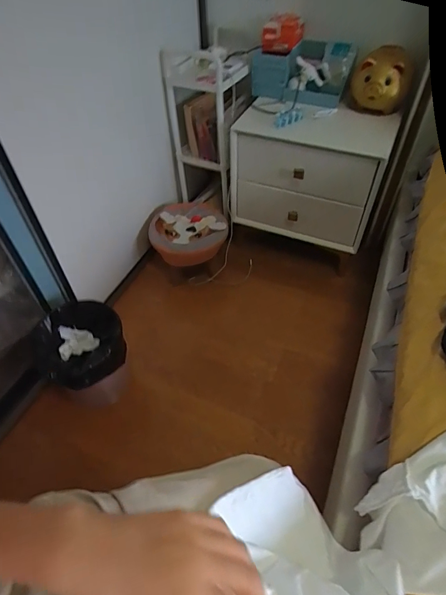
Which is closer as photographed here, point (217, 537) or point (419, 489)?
point (217, 537)

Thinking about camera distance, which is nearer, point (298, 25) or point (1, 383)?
point (1, 383)

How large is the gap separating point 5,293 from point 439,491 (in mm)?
1181

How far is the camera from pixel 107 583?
0.772 ft

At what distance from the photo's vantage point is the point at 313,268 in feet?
4.368

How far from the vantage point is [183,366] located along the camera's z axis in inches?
44.76

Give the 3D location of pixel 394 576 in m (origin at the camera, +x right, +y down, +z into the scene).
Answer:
(0.192, 0.313, 0.424)

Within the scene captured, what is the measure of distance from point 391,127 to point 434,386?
819 mm

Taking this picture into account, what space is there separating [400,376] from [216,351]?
24.73 inches

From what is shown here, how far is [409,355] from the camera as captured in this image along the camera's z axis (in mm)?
616

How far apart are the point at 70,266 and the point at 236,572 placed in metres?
1.379

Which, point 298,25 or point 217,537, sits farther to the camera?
point 298,25

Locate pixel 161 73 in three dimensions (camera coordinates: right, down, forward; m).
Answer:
(-0.188, -0.687, 1.159)

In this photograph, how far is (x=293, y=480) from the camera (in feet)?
1.739

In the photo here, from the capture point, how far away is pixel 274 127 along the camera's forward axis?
3.423ft

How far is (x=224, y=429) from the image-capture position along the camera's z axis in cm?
102.5

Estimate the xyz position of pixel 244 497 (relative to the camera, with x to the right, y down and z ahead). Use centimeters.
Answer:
(2.9, 26.3, 49.7)

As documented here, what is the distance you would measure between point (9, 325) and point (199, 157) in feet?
2.611

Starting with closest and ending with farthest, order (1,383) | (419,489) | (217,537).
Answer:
(217,537)
(419,489)
(1,383)

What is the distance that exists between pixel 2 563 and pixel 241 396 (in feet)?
2.756

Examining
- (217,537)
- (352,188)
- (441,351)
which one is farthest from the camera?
(352,188)

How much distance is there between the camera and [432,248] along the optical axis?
0.763m

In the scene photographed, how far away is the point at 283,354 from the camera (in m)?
1.134
